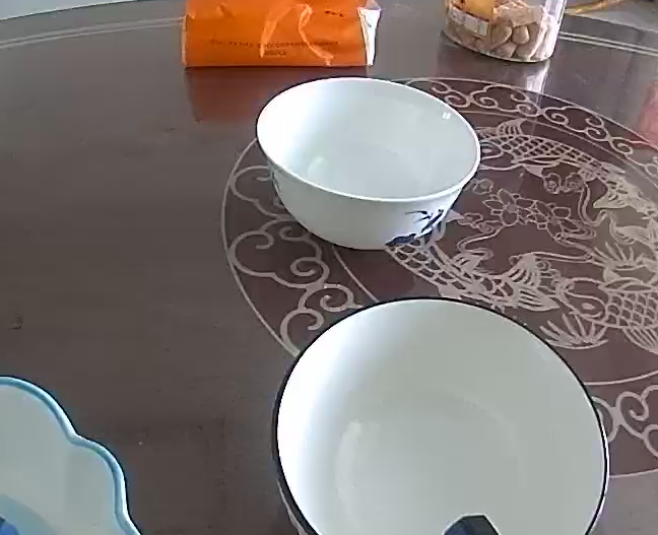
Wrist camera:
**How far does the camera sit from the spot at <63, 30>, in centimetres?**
approximately 52.9 centimetres

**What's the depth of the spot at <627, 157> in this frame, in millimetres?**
approximately 433 millimetres

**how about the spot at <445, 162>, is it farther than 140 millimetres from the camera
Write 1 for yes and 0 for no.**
1

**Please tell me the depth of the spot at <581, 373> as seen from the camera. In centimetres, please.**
approximately 29.0 centimetres

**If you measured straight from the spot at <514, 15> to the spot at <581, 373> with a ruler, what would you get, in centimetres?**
approximately 32.9 centimetres

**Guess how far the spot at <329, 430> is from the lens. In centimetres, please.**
approximately 21.9 centimetres

